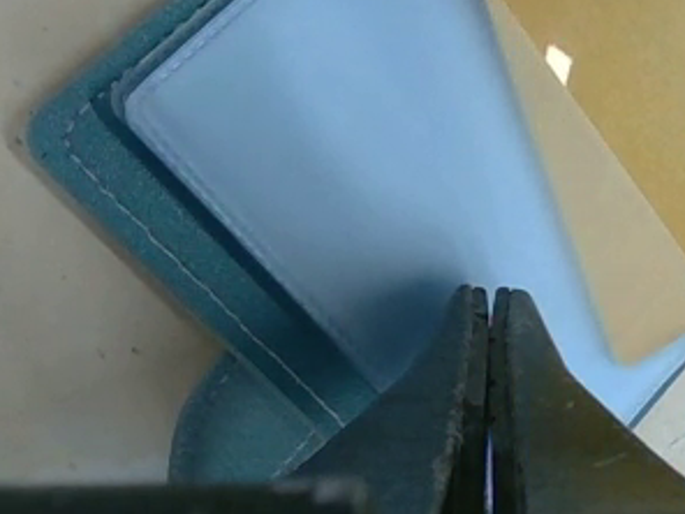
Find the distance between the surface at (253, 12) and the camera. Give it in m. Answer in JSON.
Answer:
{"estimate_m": 0.13}
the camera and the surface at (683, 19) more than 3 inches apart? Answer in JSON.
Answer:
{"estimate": true}
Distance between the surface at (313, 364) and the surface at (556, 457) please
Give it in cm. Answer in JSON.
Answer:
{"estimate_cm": 6}
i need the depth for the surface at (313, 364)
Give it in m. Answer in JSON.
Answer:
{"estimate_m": 0.15}
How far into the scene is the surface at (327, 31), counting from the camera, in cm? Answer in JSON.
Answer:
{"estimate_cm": 14}
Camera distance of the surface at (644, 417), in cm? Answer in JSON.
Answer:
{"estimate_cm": 18}
